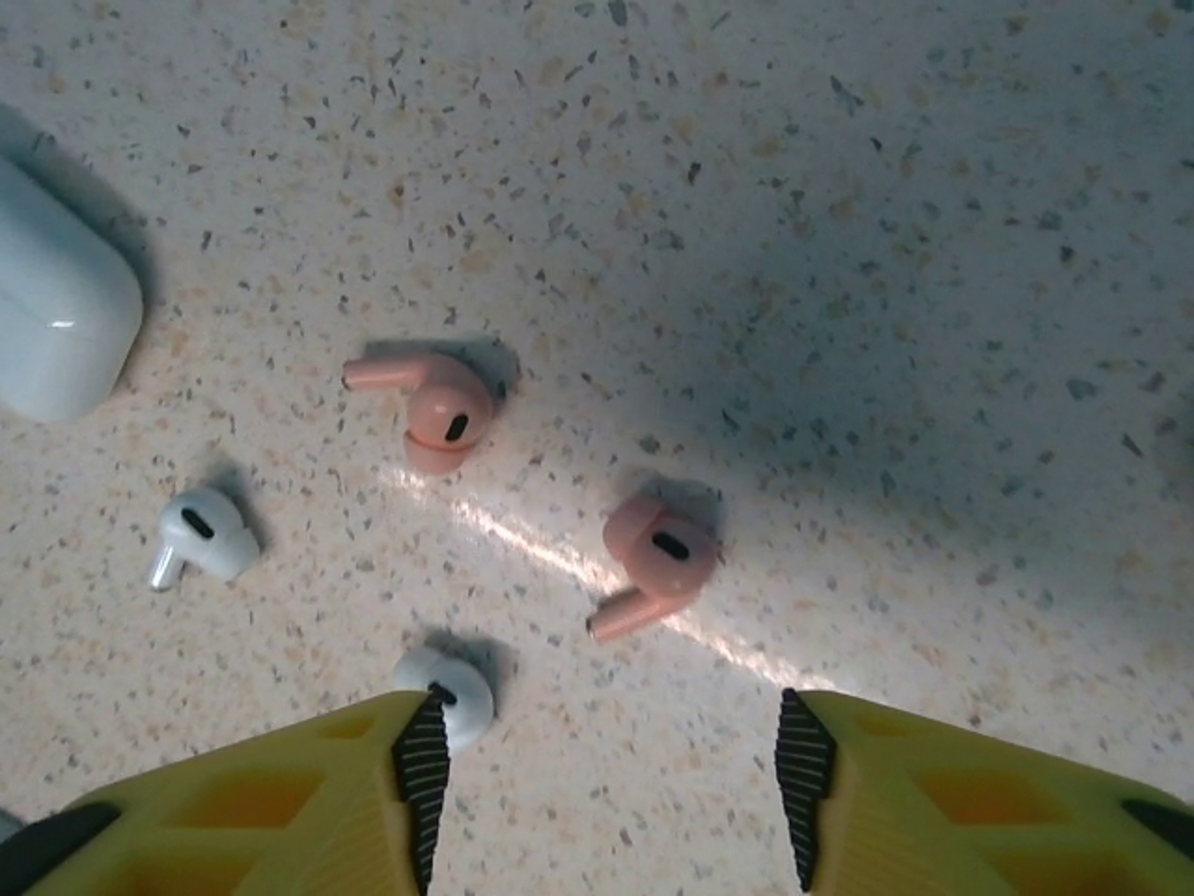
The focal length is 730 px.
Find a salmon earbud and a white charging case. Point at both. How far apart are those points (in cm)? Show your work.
Salmon earbud: at (450, 415), depth: about 13.1 cm
White charging case: at (68, 288), depth: about 14.5 cm
Offset across the image: about 8.4 cm
Depth offset = 14.5 - 13.1 = 1.4 cm
Straight-line distance = sqrt(offset across the image^2 + depth offset^2) = sqrt(8.4^2 + 1.4^2) = 8.5 cm
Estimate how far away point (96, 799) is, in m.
0.064
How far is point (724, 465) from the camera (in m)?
0.133
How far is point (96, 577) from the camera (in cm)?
18.4
